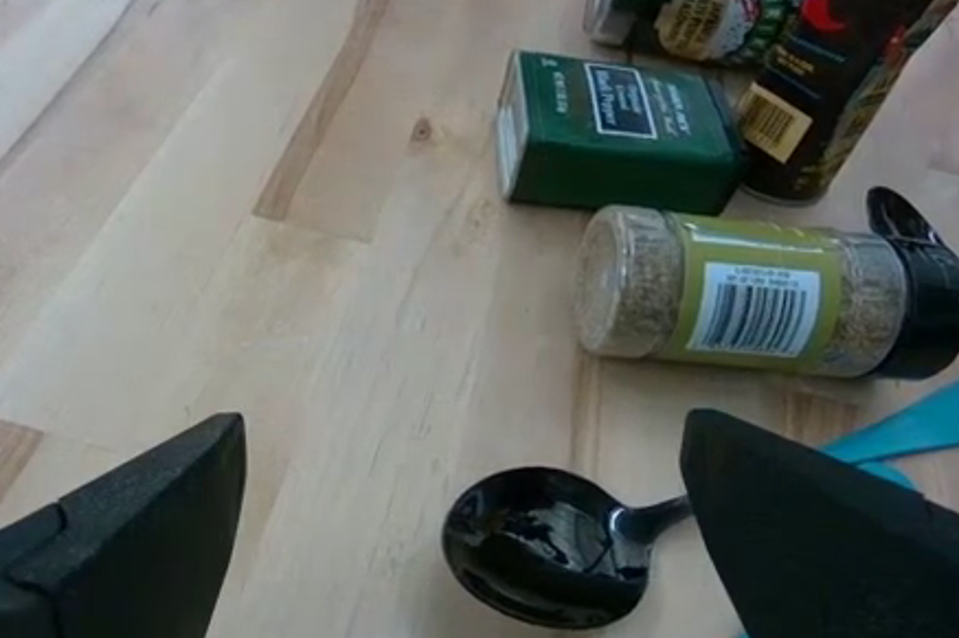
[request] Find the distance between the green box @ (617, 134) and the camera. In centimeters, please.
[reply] ~24.5 cm
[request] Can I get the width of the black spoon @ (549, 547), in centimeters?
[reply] ~3.8 cm
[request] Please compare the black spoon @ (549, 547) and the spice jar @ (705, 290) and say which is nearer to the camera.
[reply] The black spoon
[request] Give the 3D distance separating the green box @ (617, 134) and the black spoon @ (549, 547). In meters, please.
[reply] ~0.149 m
